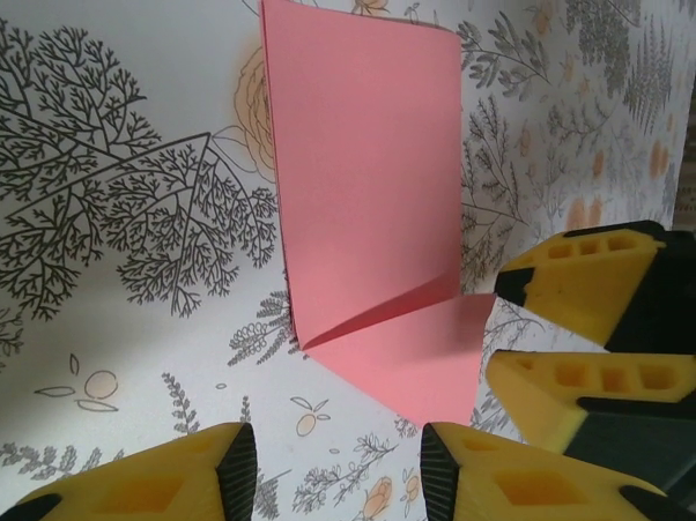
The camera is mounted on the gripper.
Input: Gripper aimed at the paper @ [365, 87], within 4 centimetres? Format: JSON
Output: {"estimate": false}
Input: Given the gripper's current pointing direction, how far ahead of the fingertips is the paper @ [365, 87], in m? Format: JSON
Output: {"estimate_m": 0.097}
